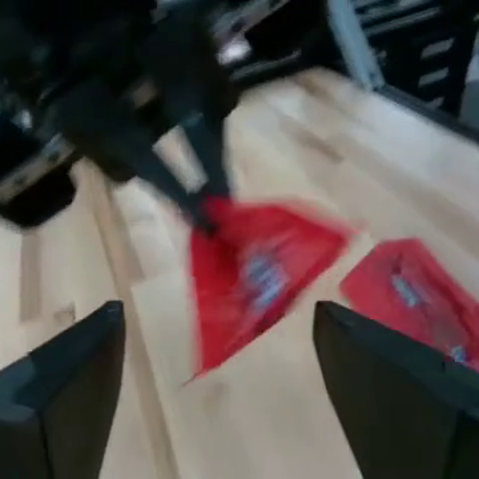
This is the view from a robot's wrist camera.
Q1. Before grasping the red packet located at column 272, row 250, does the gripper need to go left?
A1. nope

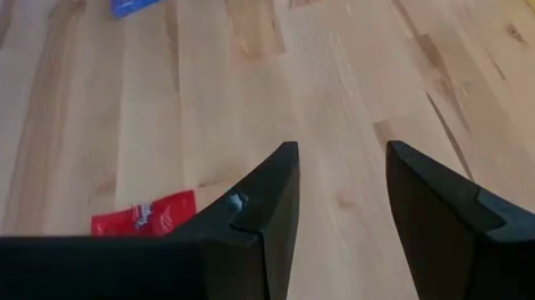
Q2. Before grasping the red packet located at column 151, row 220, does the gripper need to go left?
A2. yep

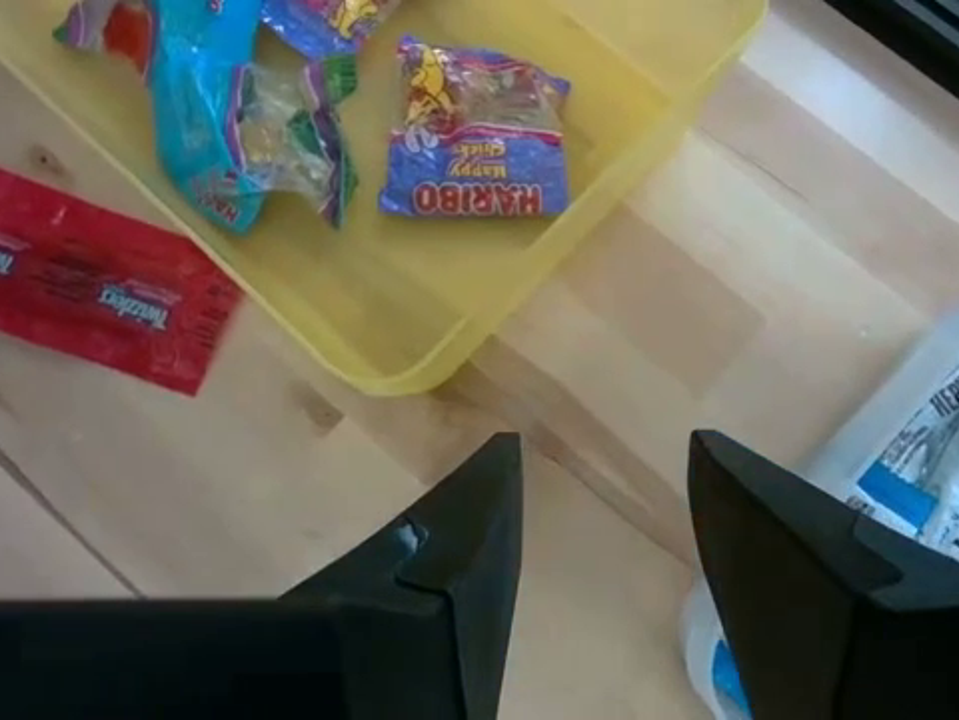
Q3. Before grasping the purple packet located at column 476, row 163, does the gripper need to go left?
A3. yep

